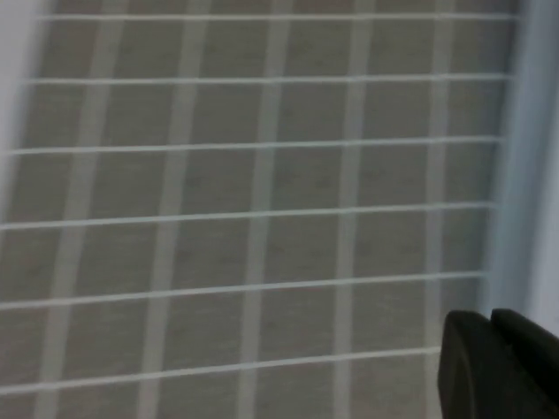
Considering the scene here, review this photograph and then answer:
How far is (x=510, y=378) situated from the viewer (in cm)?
8.3

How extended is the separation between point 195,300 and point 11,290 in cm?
9.6

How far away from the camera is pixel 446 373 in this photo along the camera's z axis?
0.111m

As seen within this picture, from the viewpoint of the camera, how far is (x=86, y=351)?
0.277 m

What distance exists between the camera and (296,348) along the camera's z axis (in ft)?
0.929

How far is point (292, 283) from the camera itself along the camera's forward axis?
0.288m

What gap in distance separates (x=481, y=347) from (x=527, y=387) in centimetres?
1.2

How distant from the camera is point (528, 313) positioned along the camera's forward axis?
289 millimetres

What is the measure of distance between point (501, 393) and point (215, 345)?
21.8 centimetres

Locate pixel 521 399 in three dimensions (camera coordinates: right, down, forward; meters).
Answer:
(0.035, 0.027, 0.077)

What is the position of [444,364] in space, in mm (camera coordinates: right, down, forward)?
(35, 33, 112)

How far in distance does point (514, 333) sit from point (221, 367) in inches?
8.04

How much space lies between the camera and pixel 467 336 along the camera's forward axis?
0.098 meters

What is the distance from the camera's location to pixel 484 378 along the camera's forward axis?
83 mm

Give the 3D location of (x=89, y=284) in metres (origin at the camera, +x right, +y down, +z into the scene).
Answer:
(-0.100, 0.040, 0.282)

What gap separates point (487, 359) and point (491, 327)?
0.014 m

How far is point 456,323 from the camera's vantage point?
4.13 inches
